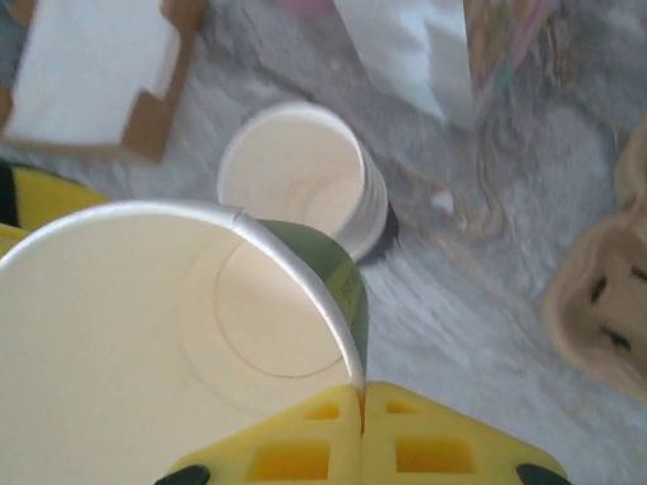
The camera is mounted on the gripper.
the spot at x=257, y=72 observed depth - 52.1 cm
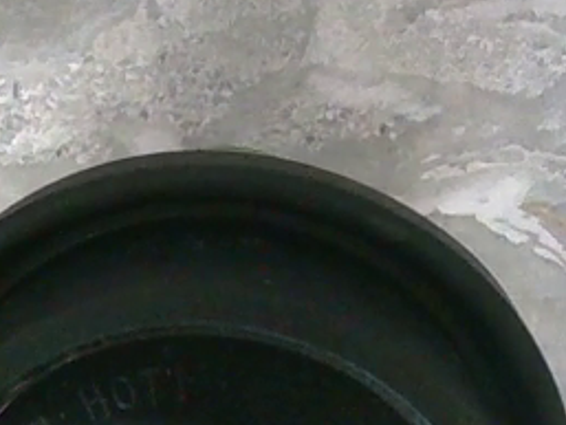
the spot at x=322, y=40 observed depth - 20.1 cm
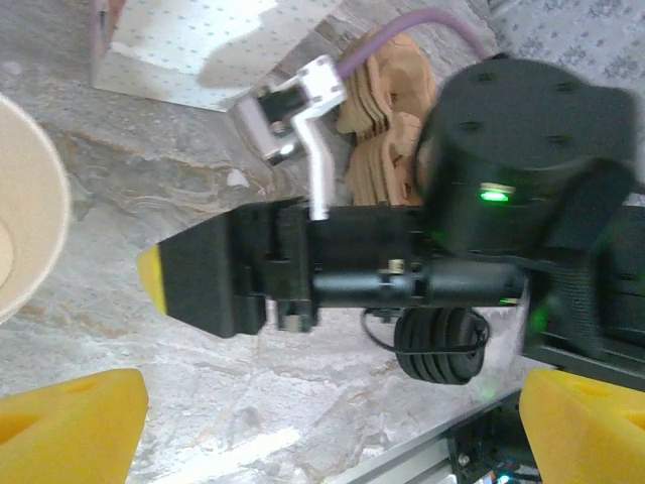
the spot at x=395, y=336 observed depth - 45.4 cm
